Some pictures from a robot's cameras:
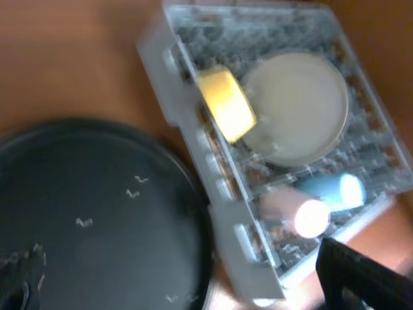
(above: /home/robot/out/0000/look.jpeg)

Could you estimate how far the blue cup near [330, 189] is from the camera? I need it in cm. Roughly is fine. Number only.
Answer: 49
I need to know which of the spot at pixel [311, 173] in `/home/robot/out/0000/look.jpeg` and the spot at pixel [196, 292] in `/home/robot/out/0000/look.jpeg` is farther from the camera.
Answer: spot at pixel [311, 173] in `/home/robot/out/0000/look.jpeg`
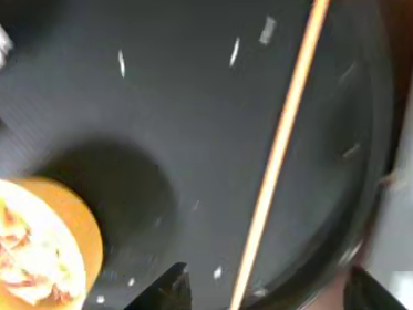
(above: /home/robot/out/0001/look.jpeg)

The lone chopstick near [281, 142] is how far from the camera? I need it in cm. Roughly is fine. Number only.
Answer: 25
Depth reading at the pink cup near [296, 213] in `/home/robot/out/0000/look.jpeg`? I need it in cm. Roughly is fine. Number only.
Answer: 43
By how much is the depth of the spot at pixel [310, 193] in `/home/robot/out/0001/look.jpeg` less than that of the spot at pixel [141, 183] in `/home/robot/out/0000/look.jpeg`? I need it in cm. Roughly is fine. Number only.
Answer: 16
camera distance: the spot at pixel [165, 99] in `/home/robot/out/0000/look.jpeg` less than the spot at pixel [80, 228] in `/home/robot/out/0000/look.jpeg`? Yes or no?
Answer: no
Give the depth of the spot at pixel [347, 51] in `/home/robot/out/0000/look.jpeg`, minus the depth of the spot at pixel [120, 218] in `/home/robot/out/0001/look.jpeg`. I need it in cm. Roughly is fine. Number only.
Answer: 41
